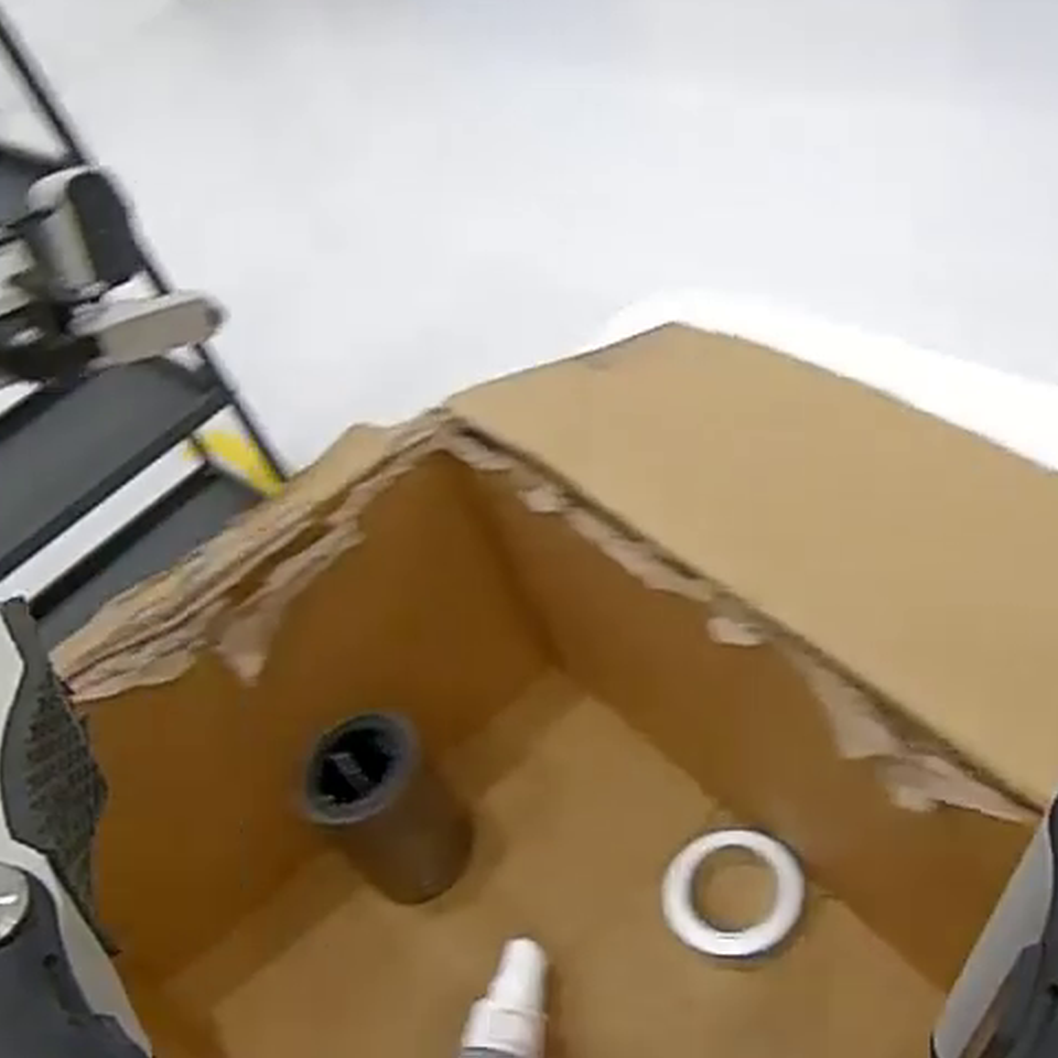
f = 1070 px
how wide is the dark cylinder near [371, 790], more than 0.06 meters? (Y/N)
N
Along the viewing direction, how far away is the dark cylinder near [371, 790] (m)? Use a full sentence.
Relative to the camera, the dark cylinder near [371, 790] sits at a depth of 0.419 meters.
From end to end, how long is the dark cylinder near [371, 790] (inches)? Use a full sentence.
A ruler laid along the dark cylinder near [371, 790] would read about 3.1 inches.
